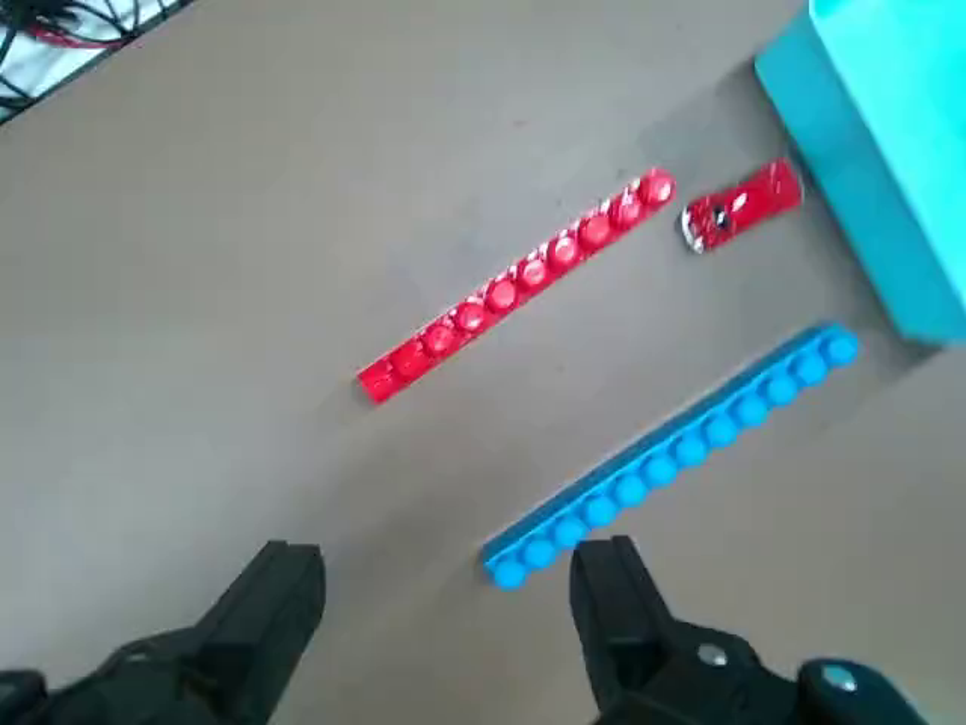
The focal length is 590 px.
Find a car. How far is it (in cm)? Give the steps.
Location: (743, 204)
Edge pixels: (684, 235), (797, 177)
Size in pixels = sqrt((797 - 684)^2 + (235 - 177)^2) = 127 px
Actual size: about 10.2 cm
Depth = focal length * actual size / size in pixels = 590 * 10.2 / 127 = 47.4 cm
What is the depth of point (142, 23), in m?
0.472
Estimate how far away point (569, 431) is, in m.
0.534
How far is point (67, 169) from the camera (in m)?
0.483
